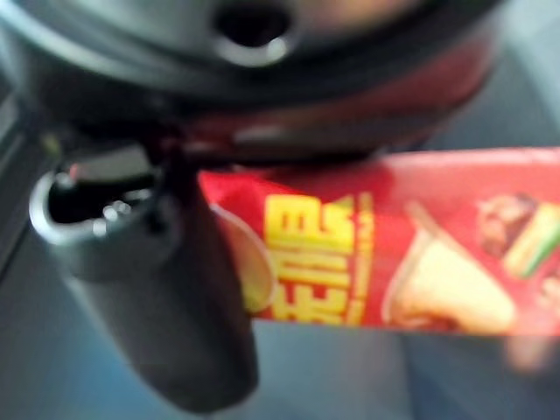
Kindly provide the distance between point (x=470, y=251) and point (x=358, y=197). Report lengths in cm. 4.1
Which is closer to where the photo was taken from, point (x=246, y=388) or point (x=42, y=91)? point (x=42, y=91)
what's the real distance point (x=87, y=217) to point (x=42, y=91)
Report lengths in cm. 2.8
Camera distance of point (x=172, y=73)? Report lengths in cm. 4.3
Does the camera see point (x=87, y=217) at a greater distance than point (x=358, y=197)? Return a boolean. False
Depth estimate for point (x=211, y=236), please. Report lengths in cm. 7.2
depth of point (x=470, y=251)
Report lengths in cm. 8.6
